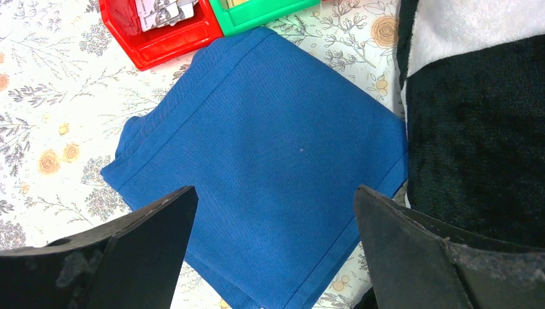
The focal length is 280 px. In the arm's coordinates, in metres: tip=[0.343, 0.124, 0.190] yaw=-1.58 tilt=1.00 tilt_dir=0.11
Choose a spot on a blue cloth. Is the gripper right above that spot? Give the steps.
Blue cloth: pixel (263, 131)
Where the gripper would land: (303, 190)
Offset right in the image ≈ -0.042 m
Offset up in the image ≈ 0.066 m
Image right, in the arm's axes = (cos(yaw), sin(yaw)) = (cos(-1.58), sin(-1.58)) = (-0.009, -1.000)
Image up, in the arm's axes = (-sin(yaw), cos(yaw)) = (1.000, -0.009)
Move = offset right × image right + offset up × image up = -0.042 × (-0.009, -1.000) + 0.066 × (1.000, -0.009) = (0.066, 0.041) m
Goal = tip + move = (0.343, 0.124) + (0.066, 0.041) = (0.409, 0.165) m
Distance to move = √(0.066² + 0.041²) = 0.078 m
Lined up (within 0.02 m)? 0.078 ≥ 0.02, so no
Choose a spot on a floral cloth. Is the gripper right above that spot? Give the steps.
Floral cloth: pixel (74, 87)
Where the gripper would land: (303, 190)
Offset right in the image ≈ -0.333 m
Offset up in the image ≈ 0.152 m
Image right, in the arm's axes = (cos(yaw), sin(yaw)) = (cos(-1.58), sin(-1.58)) = (-0.009, -1.000)
Image up, in the arm's axes = (-sin(yaw), cos(yaw)) = (1.000, -0.009)
Move = offset right × image right + offset up × image up = -0.333 × (-0.009, -1.000) + 0.152 × (1.000, -0.009) = (0.155, 0.332) m
Goal = tip + move = (0.343, 0.124) + (0.155, 0.332) = (0.498, 0.456) m
Distance to move = √(0.155² + 0.332²) = 0.366 m
Lined up (within 0.02 m)? 0.366 ≥ 0.02, so no
